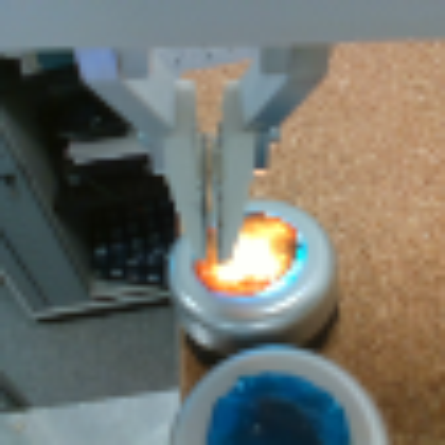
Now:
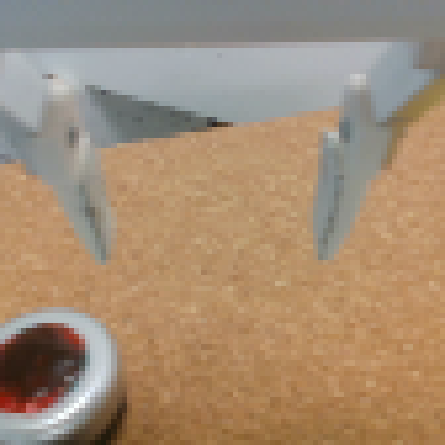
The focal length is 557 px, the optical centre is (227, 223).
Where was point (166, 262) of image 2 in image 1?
[381, 169]
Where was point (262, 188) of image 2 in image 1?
out of view
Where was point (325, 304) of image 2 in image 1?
out of view
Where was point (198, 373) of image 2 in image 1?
[421, 291]
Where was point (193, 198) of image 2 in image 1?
[413, 102]
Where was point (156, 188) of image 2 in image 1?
[369, 90]
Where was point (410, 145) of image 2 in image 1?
out of view
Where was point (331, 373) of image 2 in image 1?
out of view
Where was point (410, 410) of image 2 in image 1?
out of view
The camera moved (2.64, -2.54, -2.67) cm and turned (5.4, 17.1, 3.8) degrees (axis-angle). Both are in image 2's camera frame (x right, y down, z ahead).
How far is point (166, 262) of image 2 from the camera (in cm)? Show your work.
In image 1: (381, 169)
Lens distortion: small
With the camera's turn undone = (381, 169) rotated by (-5.4, -17.1, -3.8) degrees = (209, 219)
Shift in x = 209 - 166 = 43 px
Pixels from centre = 209 - 227 = -18 px
Depth = (focal length * move right - pixels from centre * move ahead) / shift = (557 * 2.64 - (-18) * (-2.67)) / 43 = (1470.48 - 48.06) / 43 = 1422.42 / 43 = 33.1 cm
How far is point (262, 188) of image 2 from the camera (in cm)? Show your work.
In image 1: out of view, so can't triangulate
Depth by eye ~ 38.6 cm
